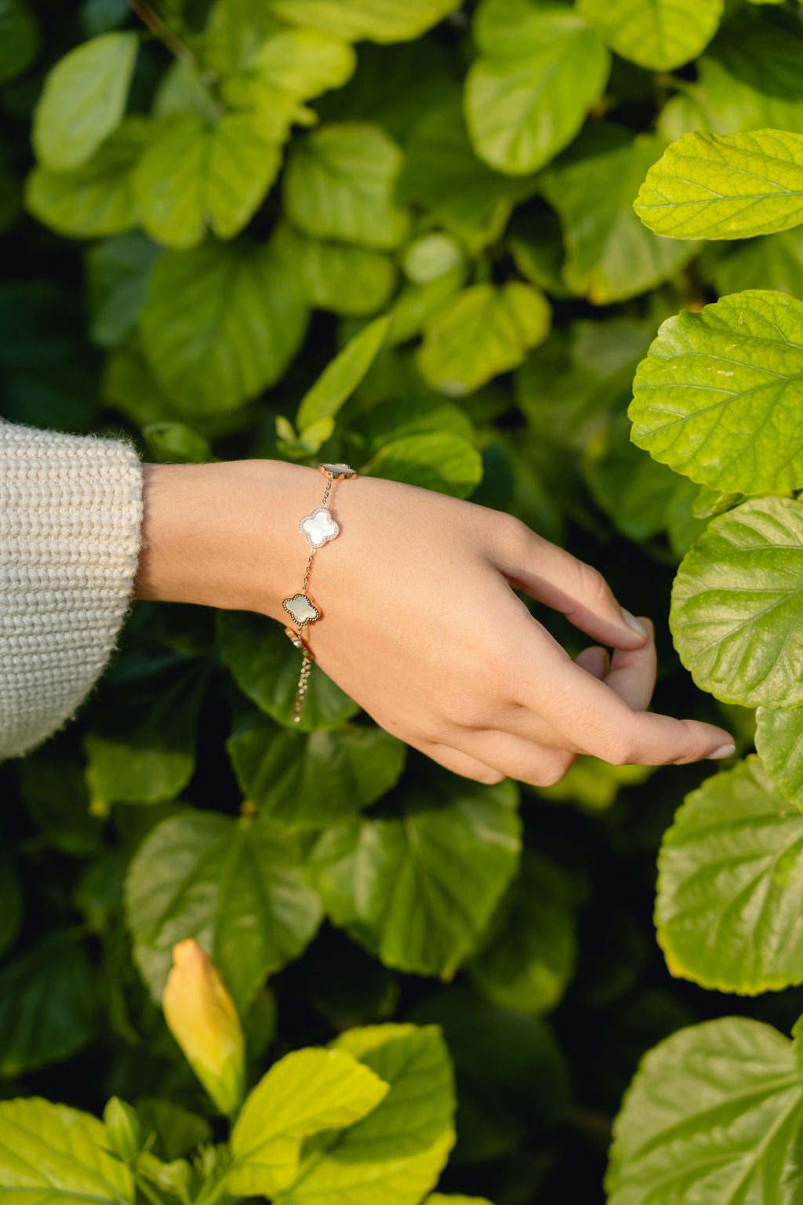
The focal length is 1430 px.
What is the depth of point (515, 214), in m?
0.59
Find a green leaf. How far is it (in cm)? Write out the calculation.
Position in the image: (423, 875)
Edge pixels: (341, 926), (517, 815)
Span in pixels = √((517 - 341)² + (926 - 815)²) = 208 px
Physical span ≈ 7.1 cm
Distance = focal length · physical span / span in pixels = 1430 · 7.1 / 208 = 48.8 cm
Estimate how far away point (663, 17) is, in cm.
46.7
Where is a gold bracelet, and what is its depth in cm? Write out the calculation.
Position in the image: (303, 602)
Edge pixels: (294, 722), (330, 464)
Span in pixels = √((330 - 294)² + (722 - 464)²) = 260 px
Physical span ≈ 7.3 cm
Distance = focal length · physical span / span in pixels = 1430 · 7.3 / 260 = 40.1 cm
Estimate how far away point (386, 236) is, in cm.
60.0
